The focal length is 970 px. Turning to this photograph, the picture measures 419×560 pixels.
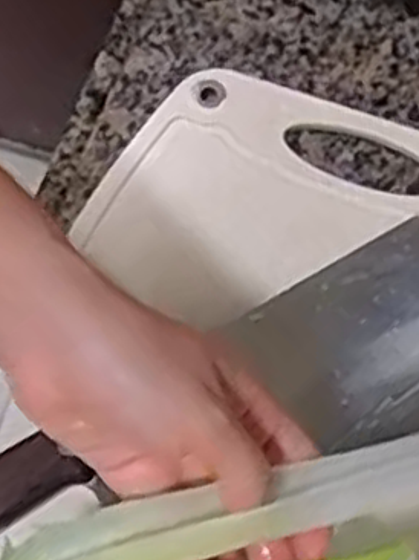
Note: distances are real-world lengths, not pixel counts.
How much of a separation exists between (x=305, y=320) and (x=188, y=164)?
11.0 cm

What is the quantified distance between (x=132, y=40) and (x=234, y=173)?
105 mm

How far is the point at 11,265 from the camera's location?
35.6cm

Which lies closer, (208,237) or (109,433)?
(109,433)

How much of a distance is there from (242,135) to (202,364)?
7.99 inches

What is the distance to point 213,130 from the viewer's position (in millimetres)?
529

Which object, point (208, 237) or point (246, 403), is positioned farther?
point (208, 237)

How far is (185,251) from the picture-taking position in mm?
506

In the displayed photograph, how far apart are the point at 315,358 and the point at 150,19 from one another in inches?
8.85

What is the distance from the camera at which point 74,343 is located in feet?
1.156

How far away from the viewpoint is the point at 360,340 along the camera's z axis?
1.566 ft

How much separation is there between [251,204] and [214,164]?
0.032 metres

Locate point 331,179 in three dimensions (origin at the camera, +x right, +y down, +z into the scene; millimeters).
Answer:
(65, -54, 517)

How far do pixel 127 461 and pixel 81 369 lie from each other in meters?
0.055

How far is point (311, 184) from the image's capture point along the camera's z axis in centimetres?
51.5

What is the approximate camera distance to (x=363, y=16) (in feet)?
1.827

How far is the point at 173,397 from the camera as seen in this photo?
0.345 metres

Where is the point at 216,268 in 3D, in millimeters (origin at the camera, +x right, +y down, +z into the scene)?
(4, -6, 501)

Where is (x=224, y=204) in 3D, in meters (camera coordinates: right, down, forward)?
(0.008, -0.040, 0.515)

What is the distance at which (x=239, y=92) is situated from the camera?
1.750 ft
